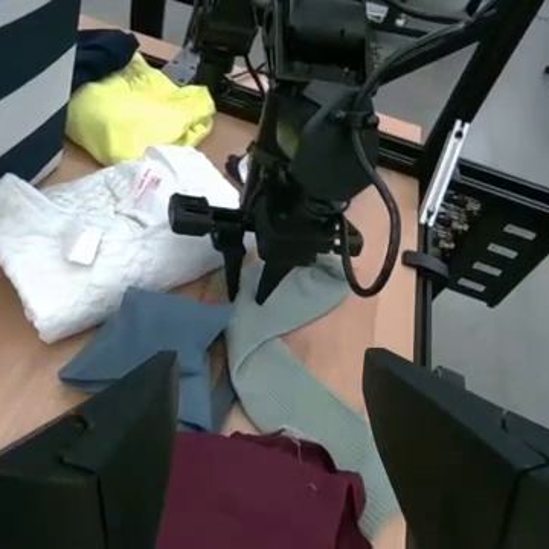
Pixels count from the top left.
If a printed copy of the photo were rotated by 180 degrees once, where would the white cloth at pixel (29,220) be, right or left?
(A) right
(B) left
A
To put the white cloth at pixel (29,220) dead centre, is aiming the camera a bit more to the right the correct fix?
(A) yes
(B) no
B
